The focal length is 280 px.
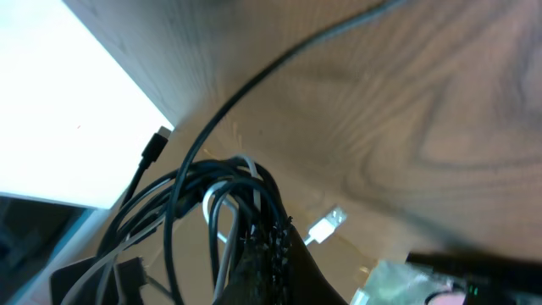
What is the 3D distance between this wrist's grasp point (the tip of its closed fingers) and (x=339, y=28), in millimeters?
131

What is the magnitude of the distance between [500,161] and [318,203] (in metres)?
0.463

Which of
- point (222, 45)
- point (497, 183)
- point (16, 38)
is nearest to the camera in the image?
point (497, 183)

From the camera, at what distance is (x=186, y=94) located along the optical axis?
0.485m

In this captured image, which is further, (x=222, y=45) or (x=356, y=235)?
(x=356, y=235)

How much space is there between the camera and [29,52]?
0.449 metres

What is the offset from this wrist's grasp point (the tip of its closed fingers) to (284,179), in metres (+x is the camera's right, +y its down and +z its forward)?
(0.035, 0.027, 0.517)

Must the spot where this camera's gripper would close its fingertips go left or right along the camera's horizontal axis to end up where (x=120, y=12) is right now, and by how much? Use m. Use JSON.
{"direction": "left", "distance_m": 0.182}

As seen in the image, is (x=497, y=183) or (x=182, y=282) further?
(x=182, y=282)

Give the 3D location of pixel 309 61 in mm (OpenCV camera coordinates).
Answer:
(30, -66, 202)

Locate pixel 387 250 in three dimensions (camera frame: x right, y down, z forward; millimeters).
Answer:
(270, 225, 620)

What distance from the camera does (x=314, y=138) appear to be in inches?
12.58

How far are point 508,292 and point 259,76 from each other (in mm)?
353

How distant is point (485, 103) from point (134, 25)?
376 millimetres

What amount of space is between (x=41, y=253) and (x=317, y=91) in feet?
3.421

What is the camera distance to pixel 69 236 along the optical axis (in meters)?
0.869

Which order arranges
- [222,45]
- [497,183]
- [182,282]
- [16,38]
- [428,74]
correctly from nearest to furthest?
1. [428,74]
2. [497,183]
3. [222,45]
4. [16,38]
5. [182,282]

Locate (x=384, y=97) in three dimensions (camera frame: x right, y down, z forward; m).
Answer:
(0.079, -0.037, 0.187)

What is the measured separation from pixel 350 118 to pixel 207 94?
245mm

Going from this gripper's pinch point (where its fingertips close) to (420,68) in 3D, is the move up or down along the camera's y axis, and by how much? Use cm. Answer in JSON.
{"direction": "up", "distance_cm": 8.0}

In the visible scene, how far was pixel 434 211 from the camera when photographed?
29.7cm

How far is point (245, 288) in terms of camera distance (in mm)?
62

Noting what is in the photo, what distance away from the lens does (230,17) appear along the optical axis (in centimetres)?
21.2

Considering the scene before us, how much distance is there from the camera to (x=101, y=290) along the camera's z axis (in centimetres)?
18.6

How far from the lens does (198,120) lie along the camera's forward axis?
23.86 inches

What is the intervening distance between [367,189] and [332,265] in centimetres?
59.8
